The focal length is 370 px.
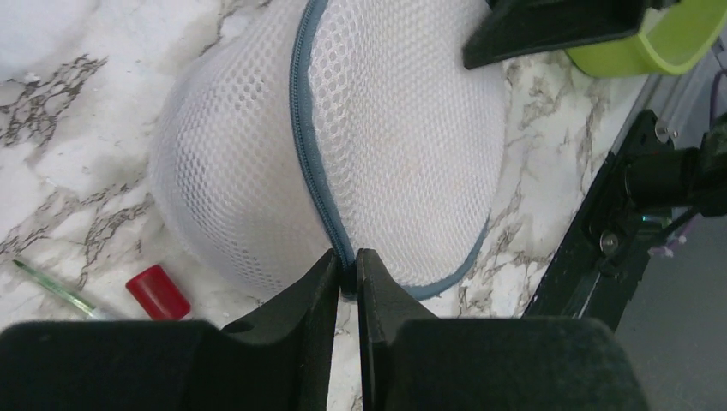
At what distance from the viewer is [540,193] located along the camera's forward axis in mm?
372

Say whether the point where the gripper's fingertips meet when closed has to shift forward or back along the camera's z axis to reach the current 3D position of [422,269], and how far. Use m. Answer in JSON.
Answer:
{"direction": "forward", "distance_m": 0.029}

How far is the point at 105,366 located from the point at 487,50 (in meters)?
0.20

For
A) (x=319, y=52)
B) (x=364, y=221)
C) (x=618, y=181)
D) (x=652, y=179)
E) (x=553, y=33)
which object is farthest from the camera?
(x=618, y=181)

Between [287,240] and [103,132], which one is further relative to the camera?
[103,132]

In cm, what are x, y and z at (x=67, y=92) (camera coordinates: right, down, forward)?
(-17.2, -6.8, 21.1)

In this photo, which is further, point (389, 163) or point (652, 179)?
point (652, 179)

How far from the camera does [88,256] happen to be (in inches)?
8.29

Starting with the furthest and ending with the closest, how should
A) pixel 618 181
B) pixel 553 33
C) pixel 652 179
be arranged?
pixel 618 181
pixel 652 179
pixel 553 33

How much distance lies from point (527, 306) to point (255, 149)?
1.034ft

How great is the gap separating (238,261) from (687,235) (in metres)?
0.57

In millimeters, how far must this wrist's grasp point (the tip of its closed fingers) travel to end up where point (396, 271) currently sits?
31

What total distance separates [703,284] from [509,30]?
0.51 metres

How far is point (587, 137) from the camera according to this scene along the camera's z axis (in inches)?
16.15

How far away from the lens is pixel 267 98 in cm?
13.6

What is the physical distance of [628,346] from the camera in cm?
41.3

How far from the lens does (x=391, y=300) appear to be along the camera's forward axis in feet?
0.29

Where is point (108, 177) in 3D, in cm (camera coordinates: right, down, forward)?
(-15.2, -1.9, 21.7)

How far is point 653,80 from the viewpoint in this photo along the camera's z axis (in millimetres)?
475

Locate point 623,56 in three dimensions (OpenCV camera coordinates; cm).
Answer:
(24.6, -14.7, 35.2)

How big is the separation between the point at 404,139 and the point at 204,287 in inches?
6.33

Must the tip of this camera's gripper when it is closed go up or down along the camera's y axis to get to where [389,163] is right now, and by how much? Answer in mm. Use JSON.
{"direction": "up", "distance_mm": 39}

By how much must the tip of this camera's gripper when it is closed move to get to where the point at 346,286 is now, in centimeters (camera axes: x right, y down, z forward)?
(0.0, 0.9, -1.3)

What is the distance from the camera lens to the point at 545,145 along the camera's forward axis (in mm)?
380

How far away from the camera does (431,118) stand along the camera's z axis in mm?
174

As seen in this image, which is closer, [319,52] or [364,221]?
[319,52]

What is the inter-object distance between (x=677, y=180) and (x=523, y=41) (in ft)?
1.00
